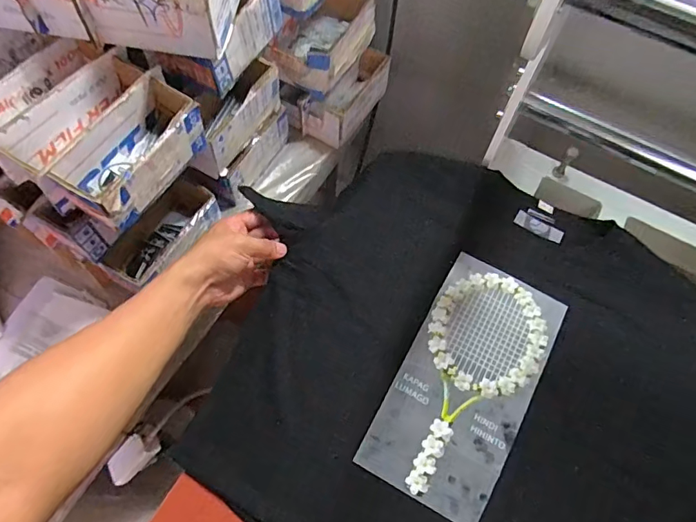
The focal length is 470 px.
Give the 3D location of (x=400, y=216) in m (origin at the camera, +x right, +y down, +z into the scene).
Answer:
(0.061, -0.052, 0.547)

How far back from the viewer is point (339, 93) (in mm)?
786

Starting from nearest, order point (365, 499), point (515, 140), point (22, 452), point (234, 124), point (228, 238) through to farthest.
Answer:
point (22, 452) < point (365, 499) < point (228, 238) < point (234, 124) < point (515, 140)

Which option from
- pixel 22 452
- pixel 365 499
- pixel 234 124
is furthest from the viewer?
pixel 234 124

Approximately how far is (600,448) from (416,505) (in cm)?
18.4

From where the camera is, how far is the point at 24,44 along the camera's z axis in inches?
22.02

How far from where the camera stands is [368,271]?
1.720 feet

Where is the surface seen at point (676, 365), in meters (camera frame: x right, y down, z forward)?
(0.340, 0.108, 0.490)

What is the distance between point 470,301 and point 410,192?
0.144m

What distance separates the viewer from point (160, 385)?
0.605 metres

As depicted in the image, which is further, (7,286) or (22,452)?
(7,286)

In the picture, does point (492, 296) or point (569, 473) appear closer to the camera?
point (569, 473)

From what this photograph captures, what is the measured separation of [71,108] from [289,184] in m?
0.310

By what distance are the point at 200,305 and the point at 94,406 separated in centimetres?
14.6

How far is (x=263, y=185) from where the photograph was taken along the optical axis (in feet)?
2.396

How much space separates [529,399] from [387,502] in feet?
0.564

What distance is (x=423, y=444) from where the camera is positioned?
455 millimetres

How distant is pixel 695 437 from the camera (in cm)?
44.9

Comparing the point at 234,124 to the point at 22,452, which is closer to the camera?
the point at 22,452

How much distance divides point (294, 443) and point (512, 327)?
0.256m

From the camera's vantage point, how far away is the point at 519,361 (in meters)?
0.493

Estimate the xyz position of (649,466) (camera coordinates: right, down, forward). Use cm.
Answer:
(27.9, 19.0, 44.0)

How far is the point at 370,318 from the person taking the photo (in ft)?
1.656
